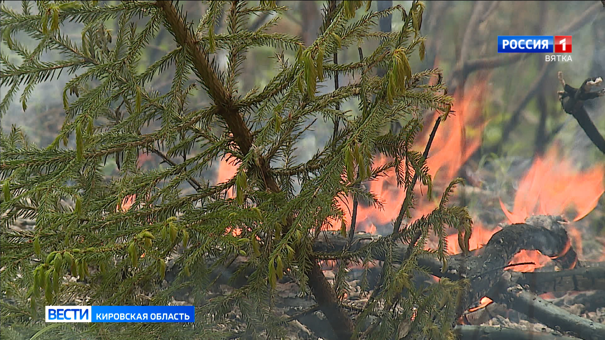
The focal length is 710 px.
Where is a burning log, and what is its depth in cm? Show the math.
Location: (507, 249)
Opposite edges: (459, 277), (563, 229)
Apparent size = √((563 - 459)² + (277 - 229)²) = 115 px
Physical size ≈ 25.0 cm
Depth = focal length × physical size / apparent size = 710 × 25.0 / 115 = 154.3 cm
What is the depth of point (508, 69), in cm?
152.3
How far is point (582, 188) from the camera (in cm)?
151.7
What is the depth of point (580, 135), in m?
1.509
